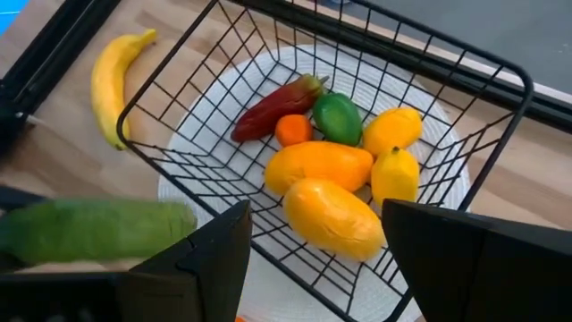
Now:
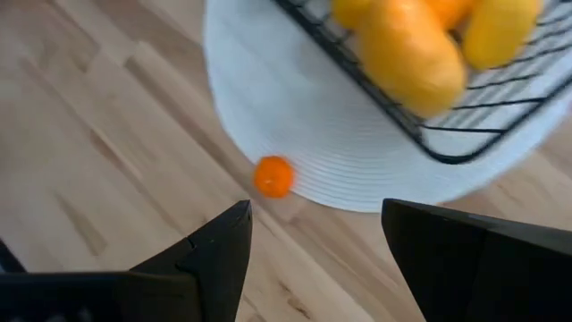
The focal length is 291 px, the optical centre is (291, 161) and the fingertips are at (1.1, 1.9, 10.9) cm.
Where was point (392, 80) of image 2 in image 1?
[325, 239]
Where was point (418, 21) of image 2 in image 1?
[329, 197]
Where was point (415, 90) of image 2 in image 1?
[344, 245]
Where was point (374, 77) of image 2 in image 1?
[307, 240]
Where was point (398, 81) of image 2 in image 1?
[329, 239]
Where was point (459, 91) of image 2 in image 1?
[382, 237]
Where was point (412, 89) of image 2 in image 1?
[342, 245]
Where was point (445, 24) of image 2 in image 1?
[350, 190]
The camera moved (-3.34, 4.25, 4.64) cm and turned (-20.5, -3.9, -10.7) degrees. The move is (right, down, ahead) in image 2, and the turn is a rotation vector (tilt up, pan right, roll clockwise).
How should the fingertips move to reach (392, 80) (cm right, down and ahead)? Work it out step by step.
In image 1: (325, 239)
Lens distortion: small
Corrected for the turn = (325, 239) rotated by (20.5, 3.9, 10.7) degrees = (339, 140)
Disparity in y = 140 - 80 = 60 px
Pixels from centre = 140 - 161 = -21 px
Depth = (focal length * move down - pixels from centre * move ahead) / disparity = (291 * 4.25 - (-21) * 4.64) / 60 = (1236.75 - (-97.44)) / 60 = 1334.19 / 60 = 22.2 cm
Right of the camera = (x - centre x) * depth / focal length = (392 - 291) * 22.2 / 291 = 7.7 cm
Down from the camera = (y - centre y) * depth / focal length = (80 - 161) * 22.2 / 291 = -6.2 cm
Offset = (right, down, depth) - fingertips = (7.7, -6.2, 22.2) - (1.1, 1.9, 10.9) = (6.6, -8.1, 11.3) cm
Would closing now pinch that exact spot? no
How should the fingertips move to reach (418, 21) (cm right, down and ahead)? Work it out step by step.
In image 1: (329, 197)
Lens distortion: small
Corrected for the turn = (329, 197) rotated by (20.5, 3.9, 10.7) degrees = (353, 100)
Disparity in y = 100 - 21 = 79 px
Pixels from centre = 100 - 161 = -61 px
Depth = (focal length * move down - pixels from centre * move ahead) / disparity = (291 * 4.25 - (-61) * 4.64) / 79 = (1236.75 - (-283.04)) / 79 = 1519.79 / 79 = 19.2 cm
Right of the camera ≈ 8.5 cm
Down from the camera ≈ -9.4 cm
Offset = (right, down, depth) - fingertips = (8.5, -9.4, 19.2) - (1.1, 1.9, 10.9) = (7.4, -11.3, 8.3) cm
Would closing now pinch that exact spot? no
